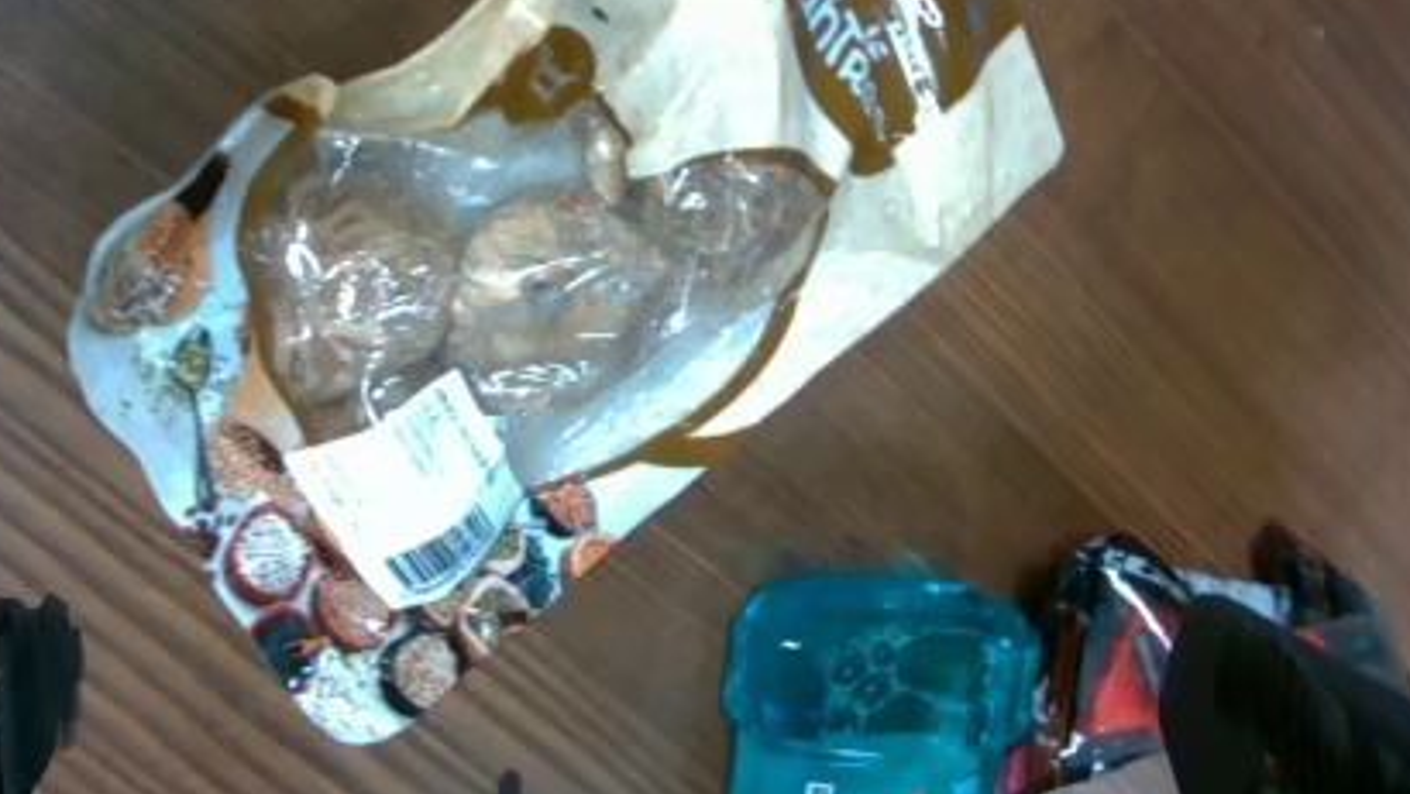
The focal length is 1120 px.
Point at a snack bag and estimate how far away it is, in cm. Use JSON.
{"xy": [514, 259], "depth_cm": 21.6}
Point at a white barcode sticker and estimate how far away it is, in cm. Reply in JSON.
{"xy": [414, 493], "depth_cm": 22.3}
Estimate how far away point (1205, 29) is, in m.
0.313
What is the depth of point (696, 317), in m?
0.242
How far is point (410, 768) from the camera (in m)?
0.255
